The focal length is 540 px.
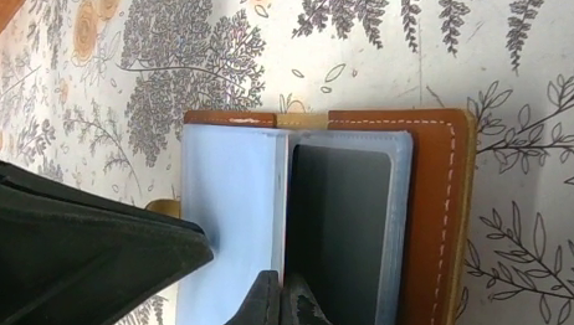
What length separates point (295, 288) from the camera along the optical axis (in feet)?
0.410

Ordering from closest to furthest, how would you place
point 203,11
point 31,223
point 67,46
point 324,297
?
point 324,297 < point 31,223 < point 203,11 < point 67,46

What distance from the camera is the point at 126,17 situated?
0.298 meters

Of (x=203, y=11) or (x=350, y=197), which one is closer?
(x=350, y=197)

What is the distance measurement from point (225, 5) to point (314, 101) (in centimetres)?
7.0

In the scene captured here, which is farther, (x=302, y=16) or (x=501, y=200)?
(x=302, y=16)

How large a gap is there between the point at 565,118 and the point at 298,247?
73mm

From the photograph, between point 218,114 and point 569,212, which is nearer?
point 569,212

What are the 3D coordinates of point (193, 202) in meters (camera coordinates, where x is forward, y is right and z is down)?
(0.211, -0.037, 0.016)

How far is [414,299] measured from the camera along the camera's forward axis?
11.2cm

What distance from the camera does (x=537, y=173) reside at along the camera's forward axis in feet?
0.405

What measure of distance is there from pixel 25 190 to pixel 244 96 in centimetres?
8.5

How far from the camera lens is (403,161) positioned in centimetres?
11.3

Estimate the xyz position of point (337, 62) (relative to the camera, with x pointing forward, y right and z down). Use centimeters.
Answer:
(17.5, 1.6, -3.1)

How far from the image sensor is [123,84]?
11.71 inches

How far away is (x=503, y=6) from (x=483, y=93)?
2.1 centimetres

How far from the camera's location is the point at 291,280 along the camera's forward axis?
0.133 m

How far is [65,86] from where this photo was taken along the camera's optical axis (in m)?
0.371

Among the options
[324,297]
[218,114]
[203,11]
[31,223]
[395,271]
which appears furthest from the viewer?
[203,11]

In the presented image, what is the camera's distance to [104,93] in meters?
0.318

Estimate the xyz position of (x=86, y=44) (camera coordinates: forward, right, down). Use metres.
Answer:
(0.342, -0.125, -0.073)

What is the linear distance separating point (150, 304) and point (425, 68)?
0.612ft

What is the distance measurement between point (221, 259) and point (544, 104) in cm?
11.9
